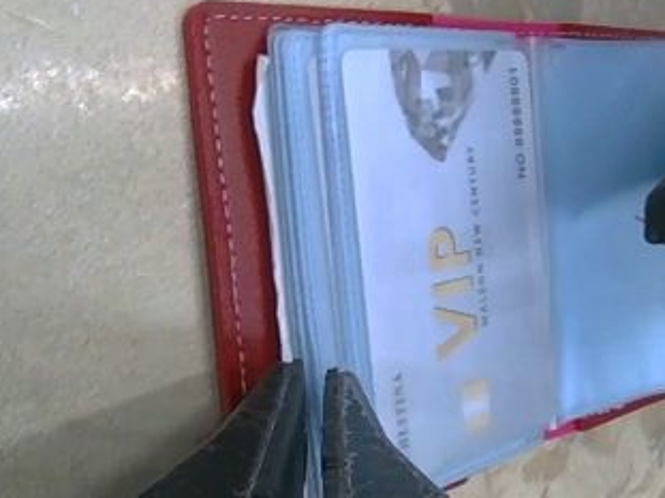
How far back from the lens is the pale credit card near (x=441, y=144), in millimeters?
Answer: 170 millimeters
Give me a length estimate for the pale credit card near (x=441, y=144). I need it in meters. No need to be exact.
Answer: 0.09 meters
